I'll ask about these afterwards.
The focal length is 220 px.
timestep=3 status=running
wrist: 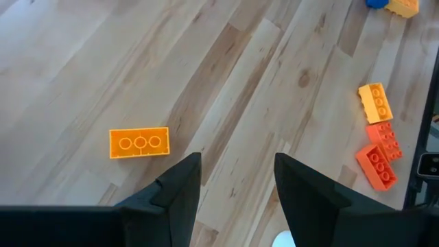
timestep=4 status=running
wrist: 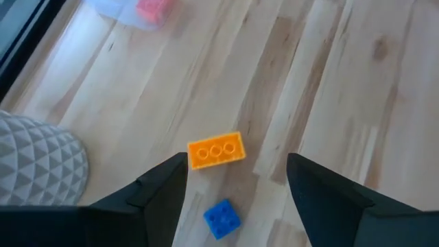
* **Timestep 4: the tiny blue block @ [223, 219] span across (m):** 0.034
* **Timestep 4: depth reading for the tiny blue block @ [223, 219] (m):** 0.246
